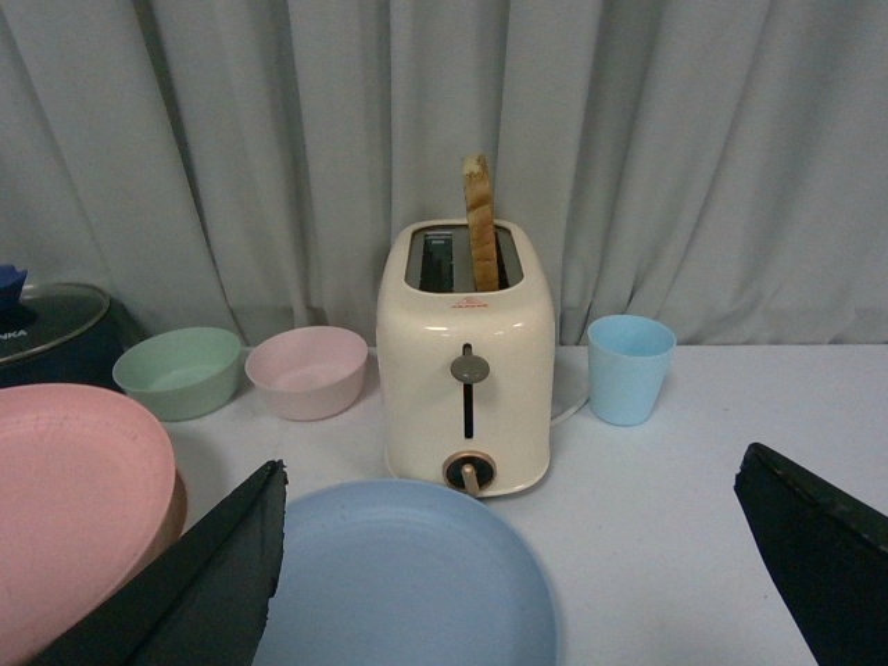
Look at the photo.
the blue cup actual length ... 10.3 centimetres
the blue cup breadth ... 6.7 centimetres
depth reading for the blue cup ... 47.0 centimetres
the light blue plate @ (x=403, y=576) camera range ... 37.0 centimetres
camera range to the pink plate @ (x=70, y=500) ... 43.2 centimetres
